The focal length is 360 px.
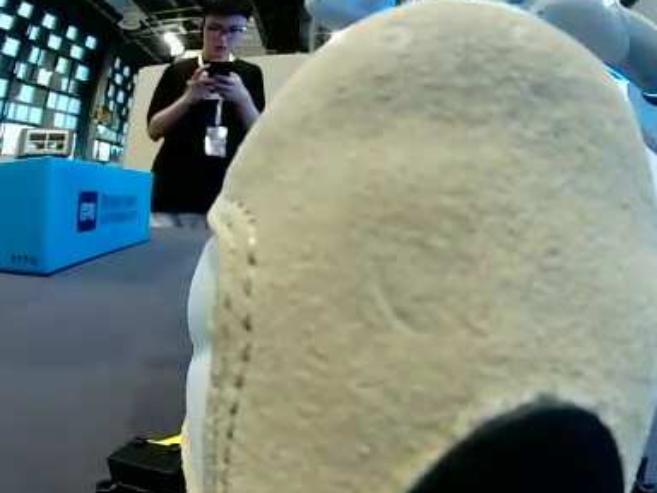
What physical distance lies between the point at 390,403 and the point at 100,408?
164mm

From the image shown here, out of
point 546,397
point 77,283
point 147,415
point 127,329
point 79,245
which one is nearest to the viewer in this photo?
point 546,397

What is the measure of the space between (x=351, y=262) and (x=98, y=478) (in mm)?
129

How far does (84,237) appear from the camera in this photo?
1.420 ft

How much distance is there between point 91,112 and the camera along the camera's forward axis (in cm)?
467.6

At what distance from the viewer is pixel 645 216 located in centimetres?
4.3

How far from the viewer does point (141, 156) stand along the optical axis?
2474mm

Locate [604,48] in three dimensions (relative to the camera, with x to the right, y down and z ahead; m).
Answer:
(0.352, -0.285, 0.327)

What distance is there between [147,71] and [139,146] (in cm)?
62.8

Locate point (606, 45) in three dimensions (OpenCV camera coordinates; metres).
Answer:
(0.349, -0.287, 0.319)

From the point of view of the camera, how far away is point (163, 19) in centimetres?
451.5

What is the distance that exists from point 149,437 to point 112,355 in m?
0.092

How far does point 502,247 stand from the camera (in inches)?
1.60

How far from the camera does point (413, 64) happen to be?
1.85 inches

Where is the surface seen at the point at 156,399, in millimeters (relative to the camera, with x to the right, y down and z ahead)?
(-88, 72, 153)

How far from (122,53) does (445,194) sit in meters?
6.852

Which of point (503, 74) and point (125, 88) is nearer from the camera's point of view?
point (503, 74)

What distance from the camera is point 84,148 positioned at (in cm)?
470.2

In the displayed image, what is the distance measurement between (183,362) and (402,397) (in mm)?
197

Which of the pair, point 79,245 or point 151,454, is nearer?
point 151,454

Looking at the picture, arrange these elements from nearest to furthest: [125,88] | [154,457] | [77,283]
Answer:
1. [154,457]
2. [77,283]
3. [125,88]

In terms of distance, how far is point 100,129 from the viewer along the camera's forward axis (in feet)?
15.774

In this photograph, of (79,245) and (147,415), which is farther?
(79,245)
